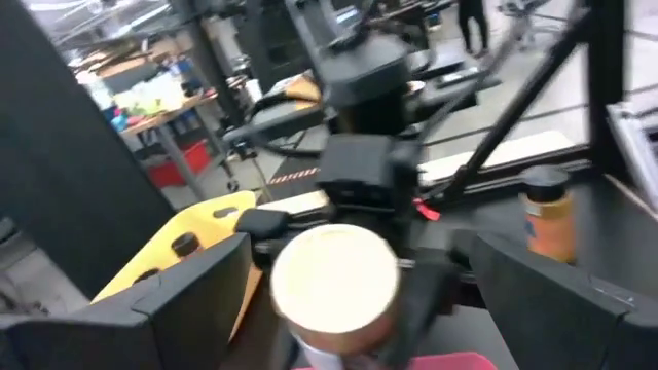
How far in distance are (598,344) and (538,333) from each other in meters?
0.016

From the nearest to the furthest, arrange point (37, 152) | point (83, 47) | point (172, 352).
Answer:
1. point (172, 352)
2. point (37, 152)
3. point (83, 47)

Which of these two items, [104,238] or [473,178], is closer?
[473,178]

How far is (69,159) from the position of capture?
1409 millimetres

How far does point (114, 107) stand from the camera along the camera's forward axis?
266.2 cm

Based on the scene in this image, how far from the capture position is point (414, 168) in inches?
7.40

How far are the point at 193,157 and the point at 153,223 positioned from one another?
152.1cm

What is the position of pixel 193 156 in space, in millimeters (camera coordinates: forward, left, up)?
(3092, 1286, 292)

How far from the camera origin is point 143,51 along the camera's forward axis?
14.330ft

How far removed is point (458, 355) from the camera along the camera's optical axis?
272 mm

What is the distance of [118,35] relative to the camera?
4.373 metres

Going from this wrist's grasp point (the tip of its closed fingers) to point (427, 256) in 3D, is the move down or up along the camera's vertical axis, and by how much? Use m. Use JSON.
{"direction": "down", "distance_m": 0.026}

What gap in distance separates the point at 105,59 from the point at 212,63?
14.151 feet

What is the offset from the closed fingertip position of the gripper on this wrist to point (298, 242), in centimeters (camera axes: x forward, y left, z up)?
(5.9, 2.7, -0.8)

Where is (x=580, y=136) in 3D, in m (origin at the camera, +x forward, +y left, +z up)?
(0.577, -0.435, 0.091)

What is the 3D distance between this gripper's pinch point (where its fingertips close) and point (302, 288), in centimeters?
6.0

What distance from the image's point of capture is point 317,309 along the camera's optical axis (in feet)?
0.489

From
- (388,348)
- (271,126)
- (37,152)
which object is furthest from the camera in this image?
(37,152)

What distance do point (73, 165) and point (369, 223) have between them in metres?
1.660

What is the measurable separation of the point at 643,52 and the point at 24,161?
399.0 centimetres

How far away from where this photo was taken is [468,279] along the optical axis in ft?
0.684

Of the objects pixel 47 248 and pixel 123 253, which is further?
pixel 123 253

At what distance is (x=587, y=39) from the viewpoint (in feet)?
1.402

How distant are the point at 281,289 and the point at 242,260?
6.7cm

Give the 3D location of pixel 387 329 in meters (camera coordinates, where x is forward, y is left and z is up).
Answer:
(0.159, -0.026, -0.068)

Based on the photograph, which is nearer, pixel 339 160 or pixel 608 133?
pixel 339 160

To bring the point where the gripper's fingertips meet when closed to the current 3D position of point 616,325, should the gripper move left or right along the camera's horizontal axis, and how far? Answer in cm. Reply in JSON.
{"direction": "right", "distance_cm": 4.0}
